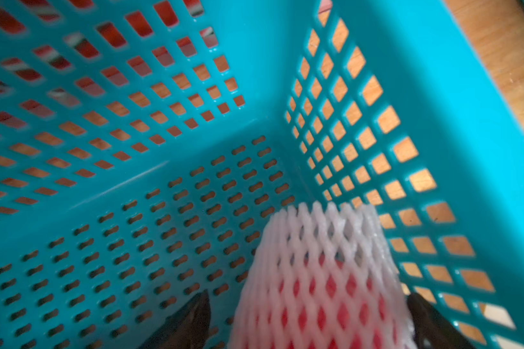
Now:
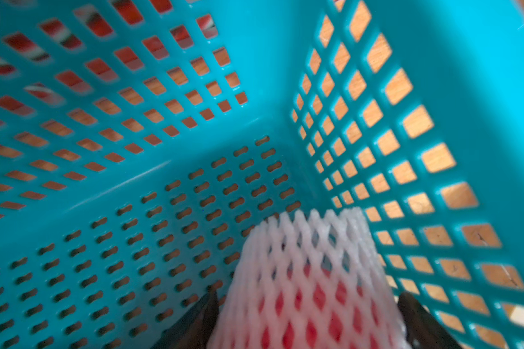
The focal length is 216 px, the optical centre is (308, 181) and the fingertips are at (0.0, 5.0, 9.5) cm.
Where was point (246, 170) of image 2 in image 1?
[244, 167]
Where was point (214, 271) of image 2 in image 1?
[215, 261]
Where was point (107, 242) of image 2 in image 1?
[113, 235]
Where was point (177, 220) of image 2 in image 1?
[179, 214]
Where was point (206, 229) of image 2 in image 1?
[207, 223]
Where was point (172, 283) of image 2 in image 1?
[175, 272]
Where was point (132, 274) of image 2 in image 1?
[137, 265]
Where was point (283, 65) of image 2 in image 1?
[277, 71]
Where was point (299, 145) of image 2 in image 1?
[293, 144]
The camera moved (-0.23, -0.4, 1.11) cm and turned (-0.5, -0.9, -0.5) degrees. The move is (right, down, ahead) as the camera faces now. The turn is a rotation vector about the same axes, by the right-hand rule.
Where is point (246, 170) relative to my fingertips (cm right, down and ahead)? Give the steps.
Same point in image 1: (244, 167)
Lens distortion: small
Corrected for the turn = (244, 167) rotated by (0.5, 0.9, 0.5) degrees = (248, 165)
Shift in y = 165 - 170 = -5 px, too small to triangulate
Depth by eye: about 13.9 cm
Right of the camera = (x - centre x) * depth / focal length = (246 - 308) * 13.9 / 216 = -4.0 cm
Down from the camera = (y - centre y) * depth / focal length = (170 - 181) * 13.9 / 216 = -0.7 cm
Offset = (right, down, depth) - fingertips = (-4.0, -0.7, 13.9) - (0.0, 5.0, 9.5) = (-4.0, -5.7, 4.4) cm
Is that point where the fingertips would close? no
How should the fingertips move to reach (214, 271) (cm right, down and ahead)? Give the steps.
Same point in image 1: (215, 261)
Lens distortion: small
Corrected for the turn = (215, 261) rotated by (0.5, 0.9, 0.5) degrees = (219, 258)
Shift in y = 258 - 271 = -13 px
Pixels from centre = 258 - 181 = 77 px
Depth = (focal length * move down - pixels from centre * move ahead) / shift = (216 * (-0.4) - 77 * 1.11) / (-13) = (-86.4 - 85.47) / (-13) = -171.87 / (-13) = 13.2 cm
Right of the camera: about -5.7 cm
Down from the camera: about 5.1 cm
Offset = (right, down, depth) - fingertips = (-5.7, 5.1, 13.2) - (0.0, 5.0, 9.5) = (-5.7, 0.1, 3.7) cm
Is that point where the fingertips would close? no
